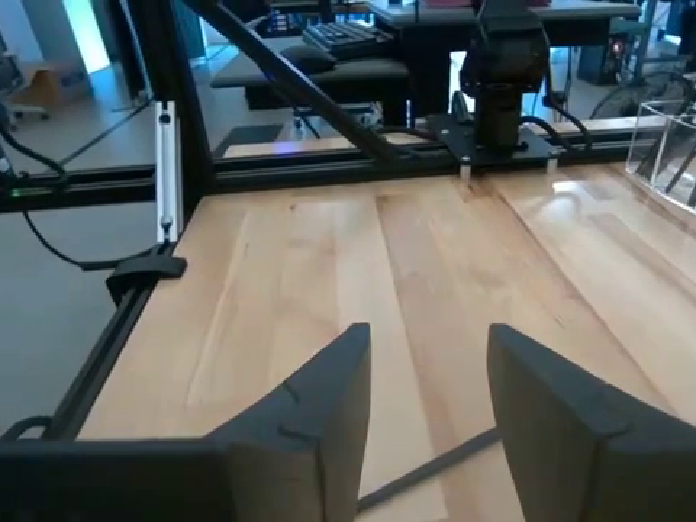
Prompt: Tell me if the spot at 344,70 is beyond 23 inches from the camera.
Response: yep

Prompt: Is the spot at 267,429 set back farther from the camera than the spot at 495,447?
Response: nope

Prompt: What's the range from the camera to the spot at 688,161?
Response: 17.5 inches

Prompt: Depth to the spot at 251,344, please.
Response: 13.0 inches

